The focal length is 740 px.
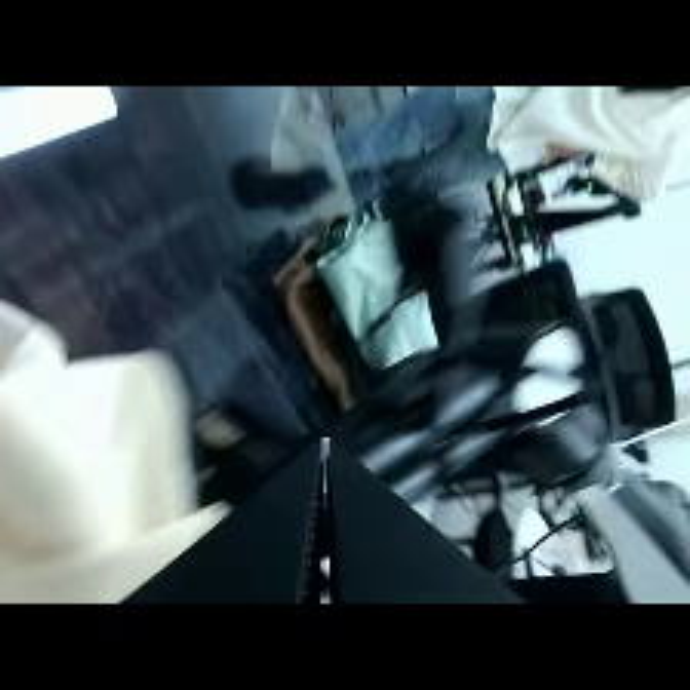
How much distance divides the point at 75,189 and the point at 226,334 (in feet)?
0.74

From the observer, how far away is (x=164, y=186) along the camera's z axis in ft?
2.28

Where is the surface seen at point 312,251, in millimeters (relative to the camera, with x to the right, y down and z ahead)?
(-11, -130, 911)

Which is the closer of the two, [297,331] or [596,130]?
[297,331]

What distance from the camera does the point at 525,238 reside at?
271.0 centimetres

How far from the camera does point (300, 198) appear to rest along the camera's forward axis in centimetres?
96.7

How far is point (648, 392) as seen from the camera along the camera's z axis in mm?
1687

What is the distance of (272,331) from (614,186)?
1.76 m

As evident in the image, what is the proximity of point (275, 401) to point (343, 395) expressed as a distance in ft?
0.47

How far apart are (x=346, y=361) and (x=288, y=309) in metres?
0.13

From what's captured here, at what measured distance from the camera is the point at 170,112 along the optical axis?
2.381ft

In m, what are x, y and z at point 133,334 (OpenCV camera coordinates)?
(-0.157, -0.019, 0.619)

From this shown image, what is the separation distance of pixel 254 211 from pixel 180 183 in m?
0.14

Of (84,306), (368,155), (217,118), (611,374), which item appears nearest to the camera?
(84,306)

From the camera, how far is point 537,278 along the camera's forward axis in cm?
170.8

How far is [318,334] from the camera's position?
914 millimetres

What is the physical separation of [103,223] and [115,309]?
0.236 ft

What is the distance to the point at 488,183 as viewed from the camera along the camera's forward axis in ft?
8.46

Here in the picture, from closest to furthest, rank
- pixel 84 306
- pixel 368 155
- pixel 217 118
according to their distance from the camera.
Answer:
pixel 84 306 → pixel 217 118 → pixel 368 155

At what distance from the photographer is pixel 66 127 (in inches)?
23.26

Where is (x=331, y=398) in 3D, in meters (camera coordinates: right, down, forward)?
(0.012, 0.054, 0.949)

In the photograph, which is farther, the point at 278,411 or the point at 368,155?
the point at 368,155

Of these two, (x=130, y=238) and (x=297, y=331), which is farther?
(x=297, y=331)
